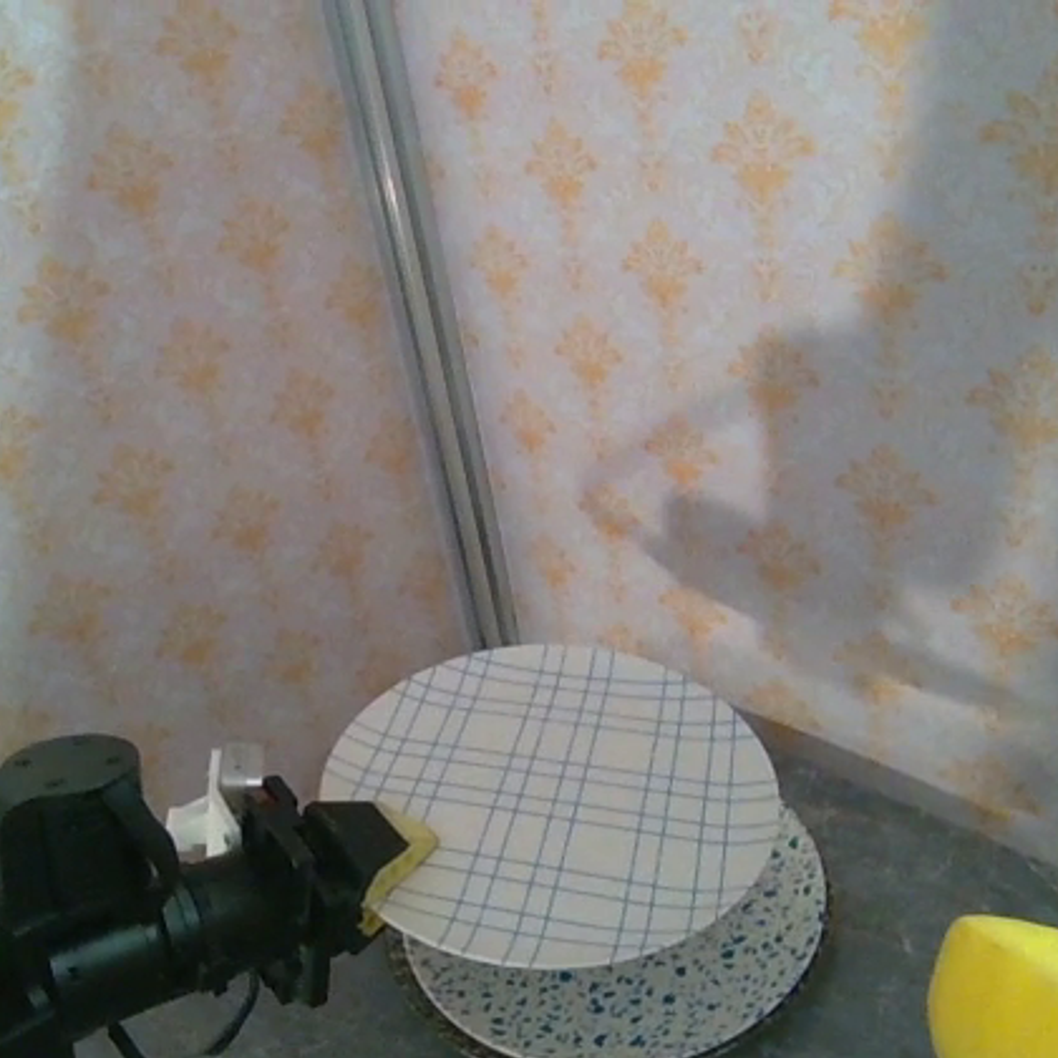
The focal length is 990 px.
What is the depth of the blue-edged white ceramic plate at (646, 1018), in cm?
54.9
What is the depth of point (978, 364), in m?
0.48
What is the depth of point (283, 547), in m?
0.76
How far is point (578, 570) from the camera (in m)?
0.80
